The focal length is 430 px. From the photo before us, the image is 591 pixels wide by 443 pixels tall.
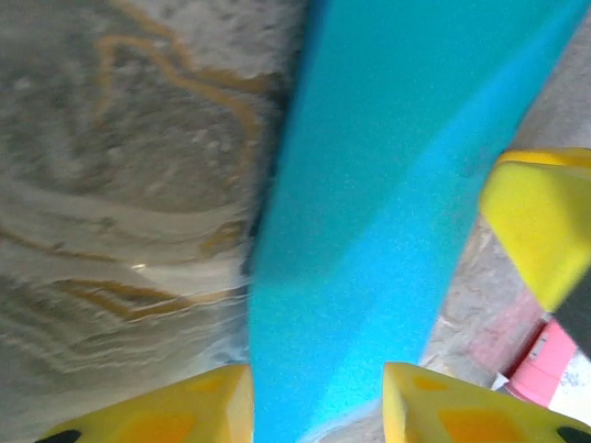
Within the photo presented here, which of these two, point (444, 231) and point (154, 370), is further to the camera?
point (444, 231)

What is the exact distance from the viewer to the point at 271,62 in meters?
0.068

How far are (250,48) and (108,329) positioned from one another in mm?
52

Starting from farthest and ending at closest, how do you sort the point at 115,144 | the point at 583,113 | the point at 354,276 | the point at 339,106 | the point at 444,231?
the point at 583,113, the point at 444,231, the point at 354,276, the point at 339,106, the point at 115,144

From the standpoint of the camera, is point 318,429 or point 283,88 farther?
point 318,429

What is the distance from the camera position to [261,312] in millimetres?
99

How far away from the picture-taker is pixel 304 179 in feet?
0.280

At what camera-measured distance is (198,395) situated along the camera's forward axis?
75 mm

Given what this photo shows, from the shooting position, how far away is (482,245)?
17.3 cm

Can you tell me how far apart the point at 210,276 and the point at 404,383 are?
0.041 m

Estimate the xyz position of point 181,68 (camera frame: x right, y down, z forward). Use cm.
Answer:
(-1.6, -2.1, 6.0)

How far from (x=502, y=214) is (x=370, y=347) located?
0.063 m

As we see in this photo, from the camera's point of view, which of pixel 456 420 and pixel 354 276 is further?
pixel 354 276

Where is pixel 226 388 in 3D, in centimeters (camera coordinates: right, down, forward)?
(-1.2, 3.0, 7.7)

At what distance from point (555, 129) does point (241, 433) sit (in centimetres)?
15.5

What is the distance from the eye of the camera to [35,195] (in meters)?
0.056

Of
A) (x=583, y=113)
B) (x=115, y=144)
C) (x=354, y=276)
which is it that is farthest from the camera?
(x=583, y=113)

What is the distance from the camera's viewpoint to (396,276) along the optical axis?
0.438ft

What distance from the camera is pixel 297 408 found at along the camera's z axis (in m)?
0.136

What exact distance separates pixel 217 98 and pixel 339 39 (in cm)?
2.4

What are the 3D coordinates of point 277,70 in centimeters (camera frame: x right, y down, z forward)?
(-0.3, -2.4, 7.0)

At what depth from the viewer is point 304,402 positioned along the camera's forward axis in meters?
0.137

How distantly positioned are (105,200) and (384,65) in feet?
0.183
